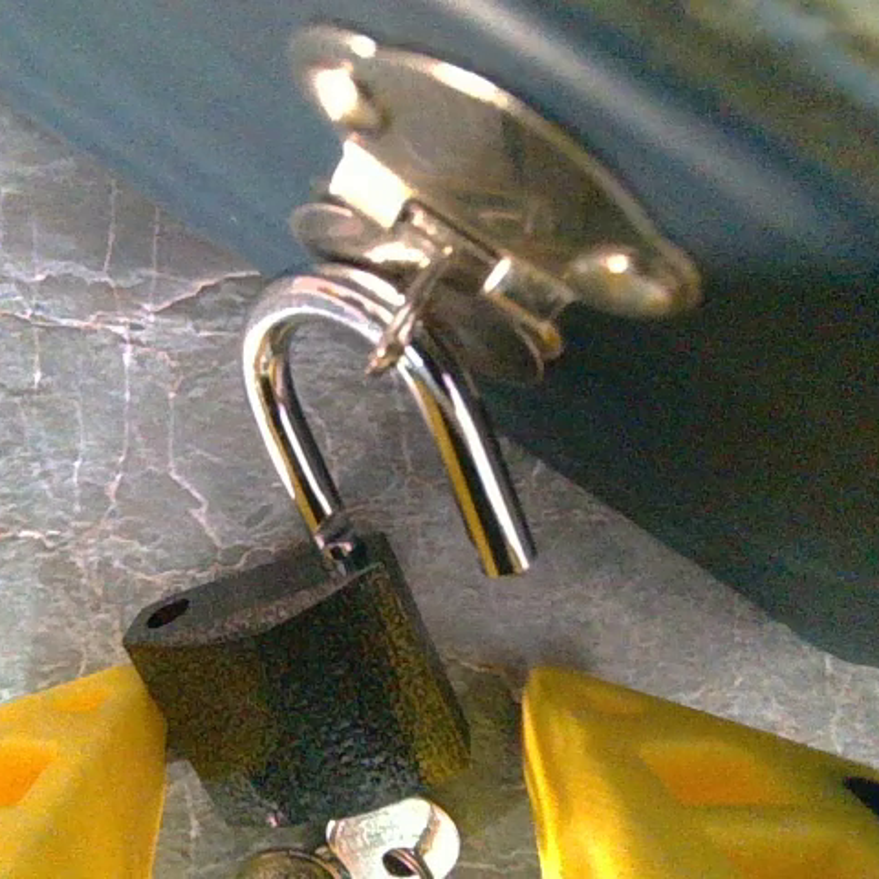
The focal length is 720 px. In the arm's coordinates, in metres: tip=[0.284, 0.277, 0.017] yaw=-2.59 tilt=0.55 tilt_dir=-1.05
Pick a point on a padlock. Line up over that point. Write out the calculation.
Padlock: at (295, 678)
Going straight down, the gripper lands at: (349, 702)
Gap right in the picture ≈ -0.006 m
Gap up in the picture ≈ 0.008 m
Picture right, in the arm's axes = (cos(yaw), sin(yaw)) = (cos(-2.59), sin(-2.59)) = (-0.852, -0.524)
Picture up, in the arm's axes = (-sin(yaw), cos(yaw)) = (0.524, -0.852)
Move = gap right × picture right + gap up × picture up = -0.006 × (-0.852, -0.524) + 0.008 × (0.524, -0.852) = (0.009, -0.004) m
Goal = tip + move = (0.284, 0.277) + (0.009, -0.004) = (0.293, 0.273) m
Distance to move = √(0.009² + (-0.004)²) = 0.010 m
Lined up to begin with (within 0.02 m)? 0.010 < 0.02, so yes
